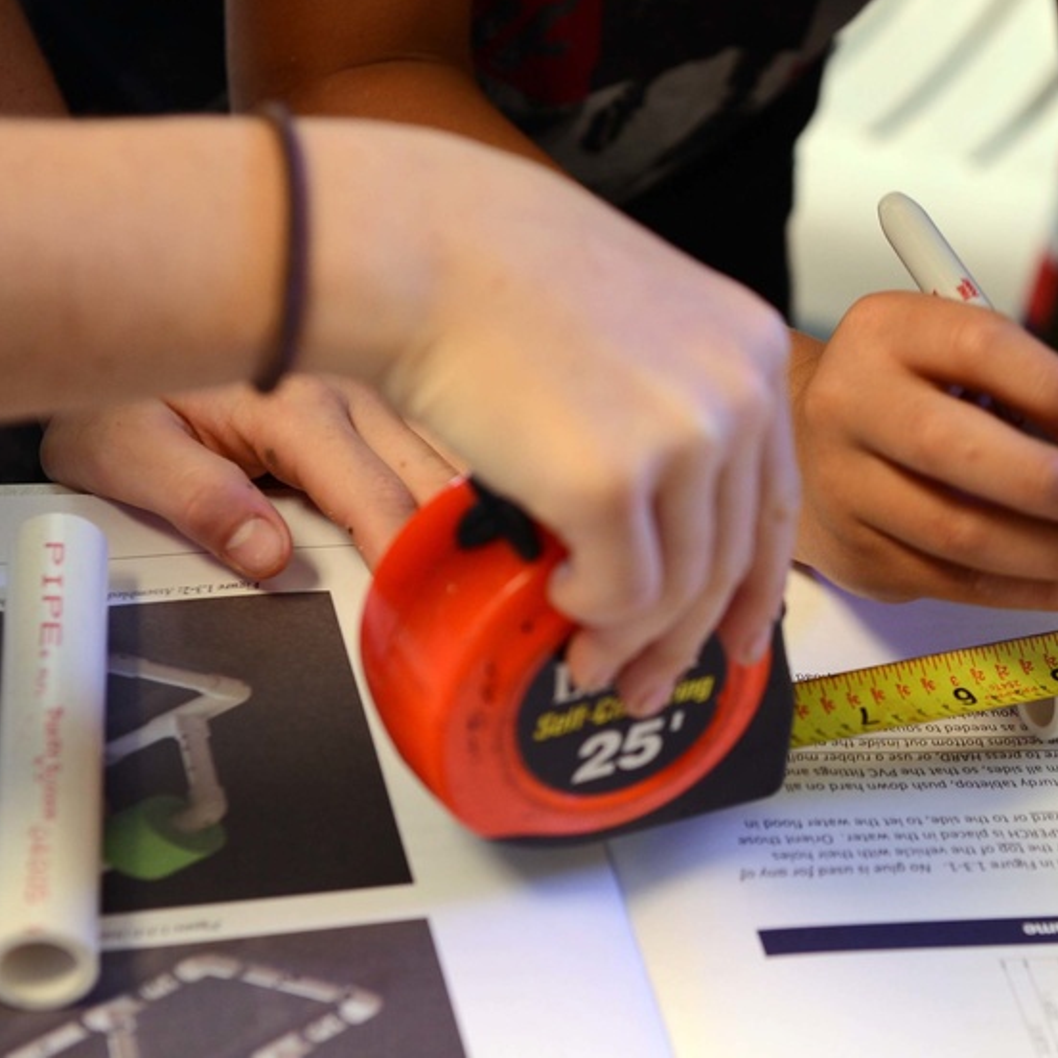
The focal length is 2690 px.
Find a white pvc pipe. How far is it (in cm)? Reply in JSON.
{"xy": [50, 767], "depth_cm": 61.9}
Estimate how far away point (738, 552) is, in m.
0.59
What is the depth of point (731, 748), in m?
0.64
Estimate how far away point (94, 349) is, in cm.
55.1
